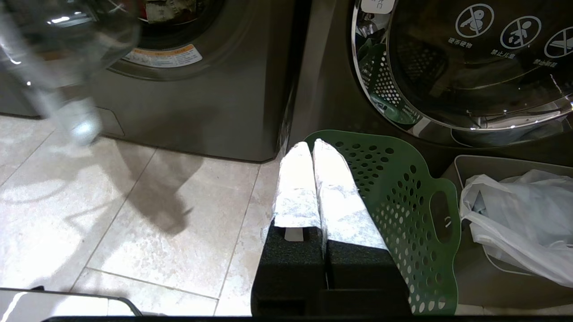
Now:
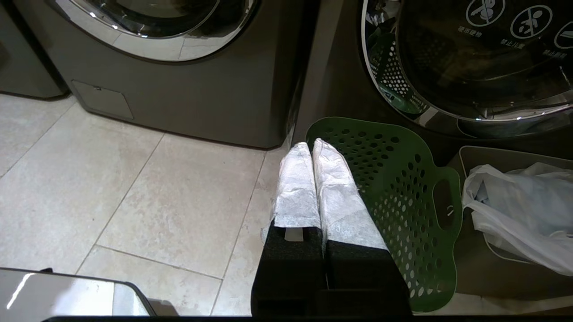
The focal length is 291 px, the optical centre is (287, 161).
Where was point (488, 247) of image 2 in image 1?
[488, 259]
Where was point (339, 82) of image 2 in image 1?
[331, 94]
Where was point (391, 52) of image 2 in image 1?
[382, 63]
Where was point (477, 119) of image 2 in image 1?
[471, 128]
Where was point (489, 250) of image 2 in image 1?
[489, 263]
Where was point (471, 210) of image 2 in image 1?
[469, 222]
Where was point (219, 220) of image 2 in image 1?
[213, 237]
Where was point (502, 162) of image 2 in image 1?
[497, 170]
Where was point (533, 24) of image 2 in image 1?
[522, 34]
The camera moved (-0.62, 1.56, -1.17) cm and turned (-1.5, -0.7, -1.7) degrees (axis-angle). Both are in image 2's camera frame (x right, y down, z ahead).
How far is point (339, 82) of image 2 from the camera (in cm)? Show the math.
Match in image 1: (331, 94)
Lens distortion: small
Without the rotation = (331, 94) rotated by (1.5, 0.7, 1.7) degrees = (337, 87)
Disparity in y = 87 - 82 = 5 px, too small to triangulate
Depth ≈ 64.9 cm
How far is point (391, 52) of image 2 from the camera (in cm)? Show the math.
Match in image 1: (382, 63)
Lens distortion: small
Without the rotation = (382, 63) rotated by (1.5, 0.7, 1.7) degrees = (390, 57)
Disparity in y = 57 - 52 = 5 px, too small to triangulate
Depth ≈ 55.2 cm
